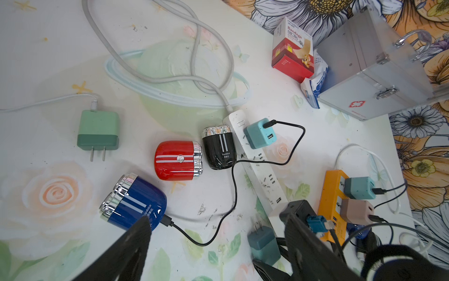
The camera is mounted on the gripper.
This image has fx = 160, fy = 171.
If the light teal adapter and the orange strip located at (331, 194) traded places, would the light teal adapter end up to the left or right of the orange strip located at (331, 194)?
right
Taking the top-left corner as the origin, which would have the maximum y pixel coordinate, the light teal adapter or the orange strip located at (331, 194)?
the orange strip
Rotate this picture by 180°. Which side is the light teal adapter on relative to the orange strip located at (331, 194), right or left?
right
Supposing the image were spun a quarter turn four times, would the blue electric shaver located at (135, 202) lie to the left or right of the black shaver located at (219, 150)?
left
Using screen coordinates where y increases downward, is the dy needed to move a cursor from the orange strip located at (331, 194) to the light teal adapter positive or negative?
negative
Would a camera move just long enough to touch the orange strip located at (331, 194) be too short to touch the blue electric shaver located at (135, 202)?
no
